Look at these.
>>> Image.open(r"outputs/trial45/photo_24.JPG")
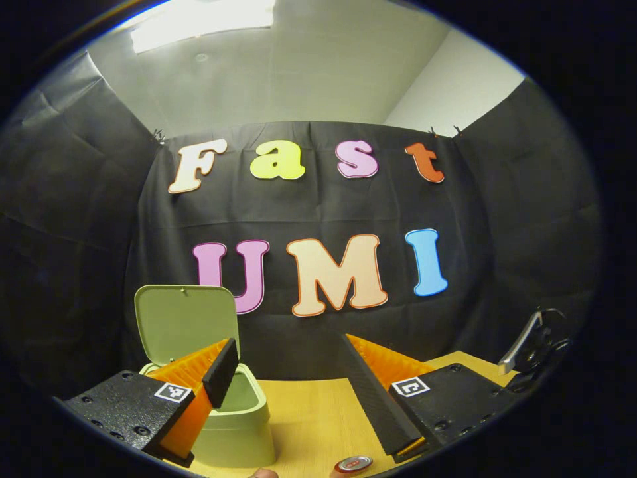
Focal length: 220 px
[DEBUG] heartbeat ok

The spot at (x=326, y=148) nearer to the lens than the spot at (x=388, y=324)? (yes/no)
No
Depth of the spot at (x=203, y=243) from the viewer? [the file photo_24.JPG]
Approximately 27.4 in.
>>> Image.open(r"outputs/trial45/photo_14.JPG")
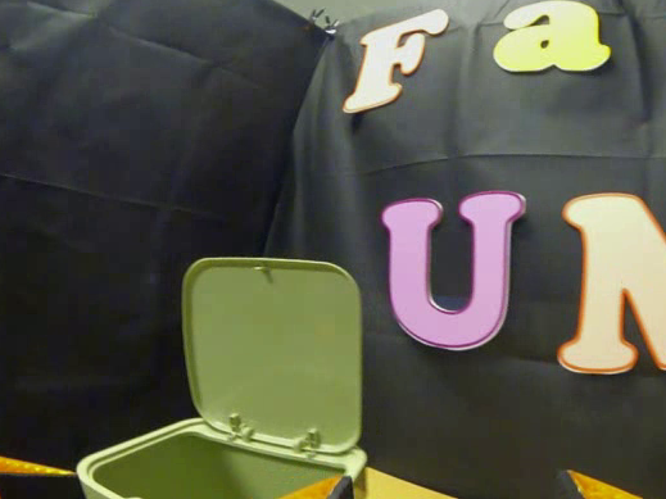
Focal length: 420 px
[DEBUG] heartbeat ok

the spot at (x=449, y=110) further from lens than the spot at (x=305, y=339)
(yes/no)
Yes
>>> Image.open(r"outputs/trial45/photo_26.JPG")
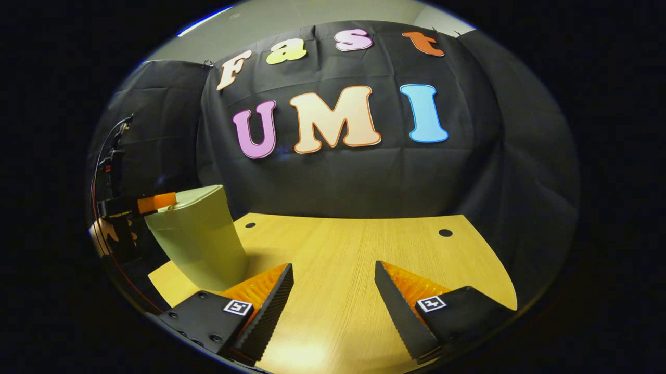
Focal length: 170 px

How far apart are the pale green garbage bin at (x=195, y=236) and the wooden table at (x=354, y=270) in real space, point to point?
Roughly 16.1 in.
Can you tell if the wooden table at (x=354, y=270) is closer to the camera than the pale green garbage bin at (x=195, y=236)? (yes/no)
No
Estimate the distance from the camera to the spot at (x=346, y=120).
Somewhere near 25.4 in.
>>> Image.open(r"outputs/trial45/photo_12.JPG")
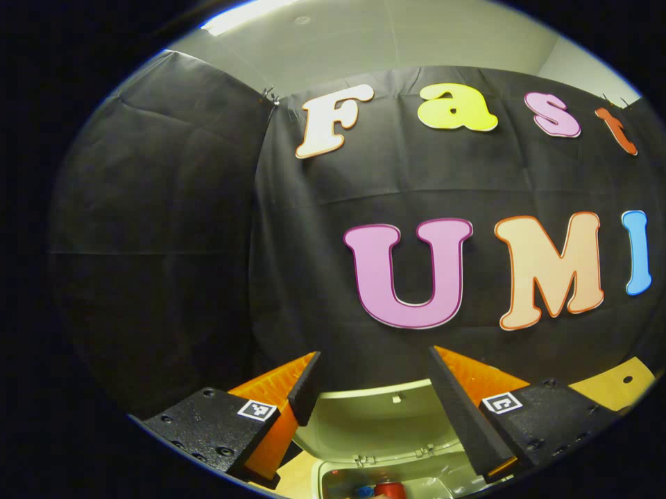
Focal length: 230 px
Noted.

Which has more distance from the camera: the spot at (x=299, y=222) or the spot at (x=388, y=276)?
I think the spot at (x=299, y=222).
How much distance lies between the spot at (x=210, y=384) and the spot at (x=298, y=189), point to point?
About 27.4 in apart.
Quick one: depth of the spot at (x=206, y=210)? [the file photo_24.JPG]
Looks like 28.7 in.
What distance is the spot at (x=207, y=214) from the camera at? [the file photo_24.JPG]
Somewhere near 28.6 in.
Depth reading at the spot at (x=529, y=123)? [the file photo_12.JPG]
12.7 in, roughly.
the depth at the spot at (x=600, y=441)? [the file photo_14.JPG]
It's roughly 18.3 in from the lens.
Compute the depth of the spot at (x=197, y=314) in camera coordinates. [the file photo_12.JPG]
18.9 in.
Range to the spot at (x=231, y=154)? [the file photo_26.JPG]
Close to 32.7 in.
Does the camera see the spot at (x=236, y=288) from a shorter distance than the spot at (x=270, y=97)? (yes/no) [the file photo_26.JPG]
Yes
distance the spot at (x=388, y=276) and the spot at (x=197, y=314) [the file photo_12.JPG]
Around 19.8 in, point to point.
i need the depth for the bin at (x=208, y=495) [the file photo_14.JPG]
Close to 14.5 in.
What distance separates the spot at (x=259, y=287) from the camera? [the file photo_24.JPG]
26.4 in.
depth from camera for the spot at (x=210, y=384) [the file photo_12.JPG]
17.5 in, roughly.
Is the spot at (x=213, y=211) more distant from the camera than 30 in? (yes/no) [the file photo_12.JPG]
No
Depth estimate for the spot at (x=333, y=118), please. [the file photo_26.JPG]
25.8 in, roughly.
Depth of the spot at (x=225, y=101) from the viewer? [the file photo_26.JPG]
Around 29.3 in.
